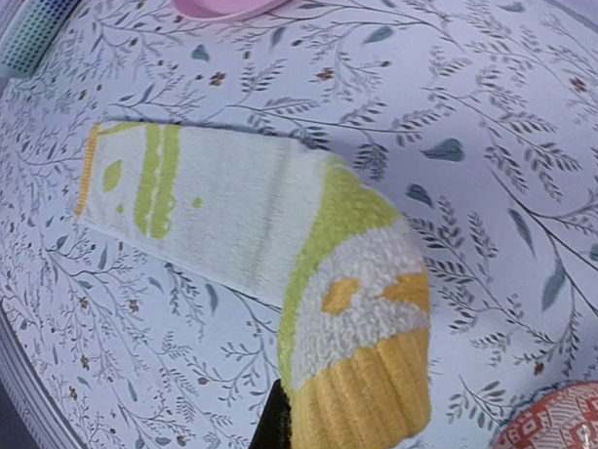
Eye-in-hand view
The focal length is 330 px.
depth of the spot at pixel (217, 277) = 266 mm
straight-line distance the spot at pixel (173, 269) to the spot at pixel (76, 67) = 372 mm
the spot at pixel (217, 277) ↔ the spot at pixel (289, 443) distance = 216 mm
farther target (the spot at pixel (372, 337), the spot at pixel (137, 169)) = the spot at pixel (137, 169)
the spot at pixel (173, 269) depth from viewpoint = 284 mm
